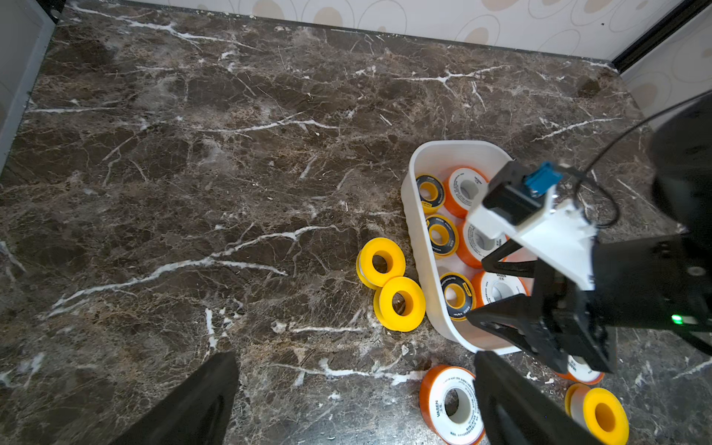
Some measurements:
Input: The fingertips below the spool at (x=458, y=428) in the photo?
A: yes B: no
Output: B
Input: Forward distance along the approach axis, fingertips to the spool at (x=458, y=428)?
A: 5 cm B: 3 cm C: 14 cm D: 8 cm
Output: D
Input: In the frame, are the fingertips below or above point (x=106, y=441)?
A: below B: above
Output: B
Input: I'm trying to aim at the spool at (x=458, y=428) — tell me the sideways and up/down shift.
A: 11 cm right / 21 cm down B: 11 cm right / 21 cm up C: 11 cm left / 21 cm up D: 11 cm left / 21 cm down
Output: A
